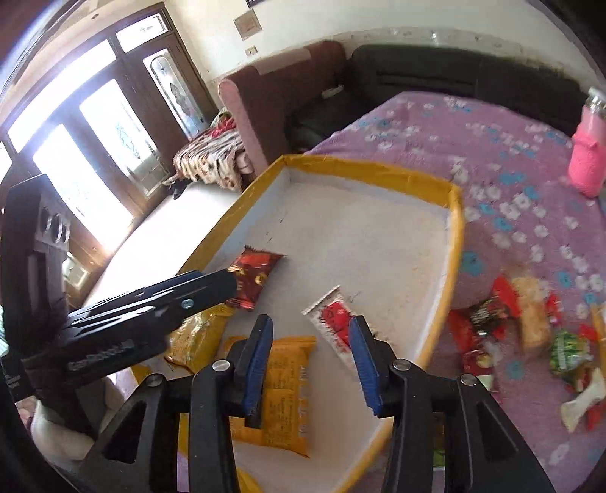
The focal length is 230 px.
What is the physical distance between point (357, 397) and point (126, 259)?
2.617 metres

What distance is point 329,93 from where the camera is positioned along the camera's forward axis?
3.943 feet

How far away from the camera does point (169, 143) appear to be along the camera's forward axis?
2.229m

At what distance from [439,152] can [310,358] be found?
32.9 cm

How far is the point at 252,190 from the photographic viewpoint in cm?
26.4

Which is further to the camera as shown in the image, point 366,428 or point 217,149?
point 217,149

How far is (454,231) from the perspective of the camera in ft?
0.549

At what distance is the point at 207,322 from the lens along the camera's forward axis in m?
0.188

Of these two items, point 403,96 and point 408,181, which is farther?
point 403,96

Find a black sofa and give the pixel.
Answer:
(455, 80)

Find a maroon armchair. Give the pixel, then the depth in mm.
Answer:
(265,99), 1006 mm

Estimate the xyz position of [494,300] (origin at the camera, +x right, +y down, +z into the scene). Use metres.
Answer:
(0.142, 0.031, 0.135)

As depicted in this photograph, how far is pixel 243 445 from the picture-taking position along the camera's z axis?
140 mm

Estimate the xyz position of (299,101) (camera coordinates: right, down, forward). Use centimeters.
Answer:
(-5.5, -94.7, 115.0)

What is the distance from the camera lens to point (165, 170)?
236.8 centimetres

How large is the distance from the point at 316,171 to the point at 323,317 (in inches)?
7.26

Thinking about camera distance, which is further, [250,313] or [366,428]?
[250,313]

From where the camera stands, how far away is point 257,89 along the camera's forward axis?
36.98 inches

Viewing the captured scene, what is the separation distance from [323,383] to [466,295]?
0.458ft
